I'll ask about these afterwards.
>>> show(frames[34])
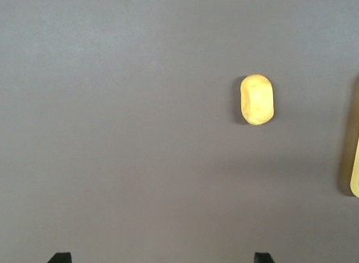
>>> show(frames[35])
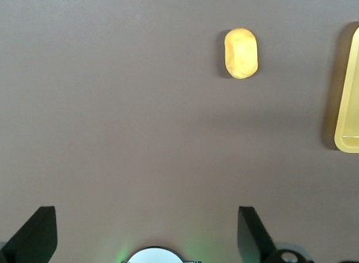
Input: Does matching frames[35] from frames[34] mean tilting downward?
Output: yes
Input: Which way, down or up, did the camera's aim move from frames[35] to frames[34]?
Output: up
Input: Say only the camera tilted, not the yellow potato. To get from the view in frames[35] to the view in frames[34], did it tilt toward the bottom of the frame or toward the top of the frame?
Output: toward the top of the frame
